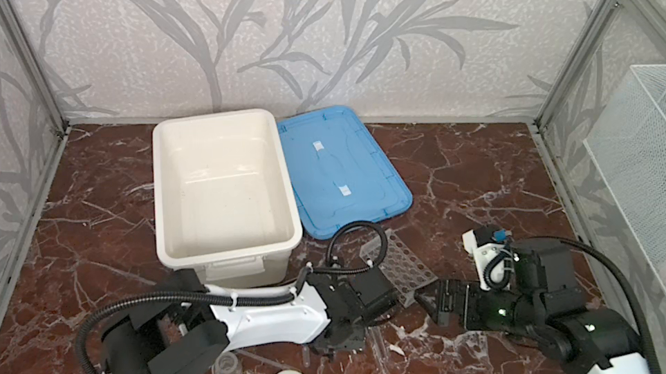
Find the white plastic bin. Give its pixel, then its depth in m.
(227, 213), 1.066 m
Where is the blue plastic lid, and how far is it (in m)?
(342, 178), 1.120 m
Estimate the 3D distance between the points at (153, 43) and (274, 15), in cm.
27.2
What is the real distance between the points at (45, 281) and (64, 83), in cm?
46.8
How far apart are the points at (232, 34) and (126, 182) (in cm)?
40.0
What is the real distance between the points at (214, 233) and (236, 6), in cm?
46.9
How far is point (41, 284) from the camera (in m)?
0.97
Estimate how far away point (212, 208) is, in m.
1.07
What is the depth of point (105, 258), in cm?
100.5
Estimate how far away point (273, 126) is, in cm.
100.0
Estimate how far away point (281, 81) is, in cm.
119.8
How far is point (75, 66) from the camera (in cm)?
115.2
